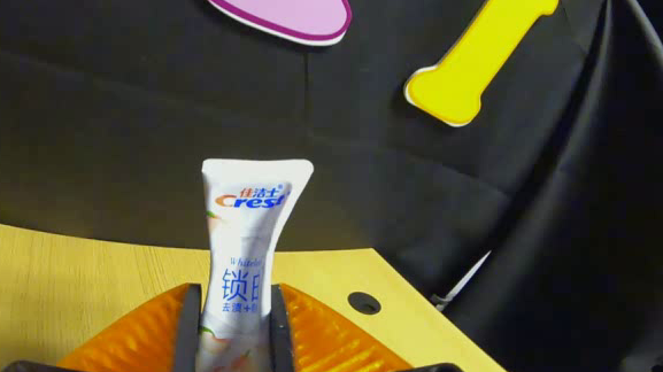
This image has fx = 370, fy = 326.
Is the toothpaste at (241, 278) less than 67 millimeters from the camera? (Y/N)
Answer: N
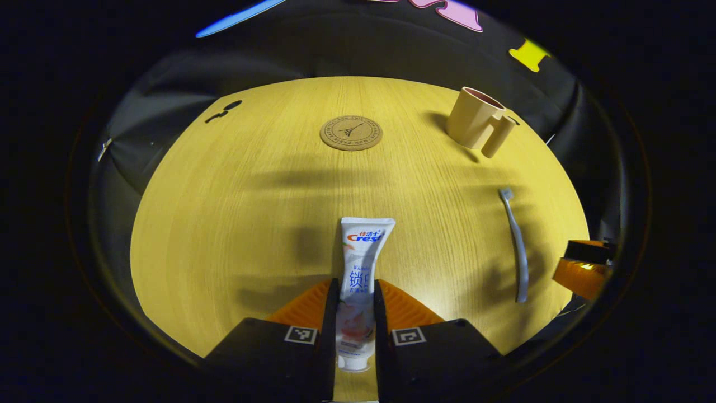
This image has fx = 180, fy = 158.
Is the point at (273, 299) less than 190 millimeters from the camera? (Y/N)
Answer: Y
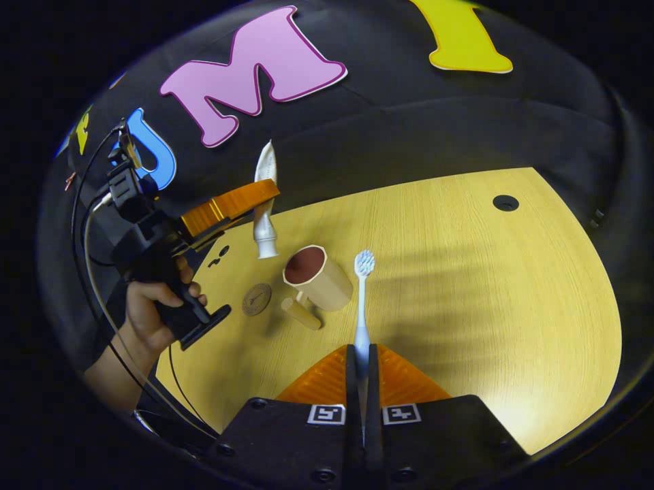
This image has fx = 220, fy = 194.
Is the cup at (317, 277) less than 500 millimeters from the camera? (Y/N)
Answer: Y
